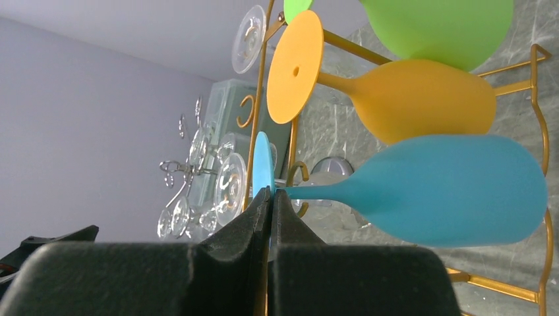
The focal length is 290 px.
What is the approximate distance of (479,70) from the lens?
0.423m

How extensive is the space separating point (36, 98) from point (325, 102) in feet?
2.631

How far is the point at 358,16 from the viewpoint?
0.639 meters

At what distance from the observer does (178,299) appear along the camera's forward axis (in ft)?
0.098

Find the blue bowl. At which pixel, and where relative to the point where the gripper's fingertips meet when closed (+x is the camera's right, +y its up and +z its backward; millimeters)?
(448, 190), offset (84, 2, 13)

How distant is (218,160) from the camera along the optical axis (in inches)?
16.24

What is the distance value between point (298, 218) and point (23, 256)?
0.551 m

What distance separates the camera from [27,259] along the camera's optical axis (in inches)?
17.07

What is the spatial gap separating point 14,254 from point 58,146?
1.513 ft

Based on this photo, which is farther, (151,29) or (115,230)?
(115,230)

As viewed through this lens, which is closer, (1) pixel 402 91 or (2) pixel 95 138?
(1) pixel 402 91

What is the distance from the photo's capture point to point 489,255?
1.218ft

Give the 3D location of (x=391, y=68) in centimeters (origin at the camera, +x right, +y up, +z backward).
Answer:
(8.1, 6.7, -21.6)

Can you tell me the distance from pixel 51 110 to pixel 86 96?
96 mm

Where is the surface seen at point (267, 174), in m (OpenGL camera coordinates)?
(-0.009, -0.009, -0.149)

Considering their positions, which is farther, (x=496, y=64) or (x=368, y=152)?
(x=368, y=152)

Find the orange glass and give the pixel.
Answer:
(422, 99)

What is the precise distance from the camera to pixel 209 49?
0.854 metres

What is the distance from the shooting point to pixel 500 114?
0.389m
